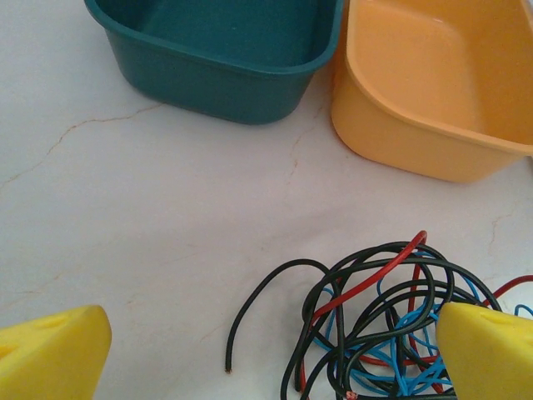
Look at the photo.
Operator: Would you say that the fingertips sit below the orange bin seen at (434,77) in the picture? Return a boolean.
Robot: True.
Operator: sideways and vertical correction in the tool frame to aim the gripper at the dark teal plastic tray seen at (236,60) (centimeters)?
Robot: Left: 2.0 cm, up: 6.3 cm.
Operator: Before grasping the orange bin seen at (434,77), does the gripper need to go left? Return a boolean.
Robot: False
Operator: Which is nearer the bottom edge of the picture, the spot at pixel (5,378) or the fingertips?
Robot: The spot at pixel (5,378).
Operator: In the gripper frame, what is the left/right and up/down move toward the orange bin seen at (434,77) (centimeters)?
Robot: Right: 16.0 cm, up: 4.2 cm.
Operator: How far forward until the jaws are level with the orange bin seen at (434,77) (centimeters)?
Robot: 27.1 cm.
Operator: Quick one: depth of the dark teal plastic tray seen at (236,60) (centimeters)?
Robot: 18.9 cm.
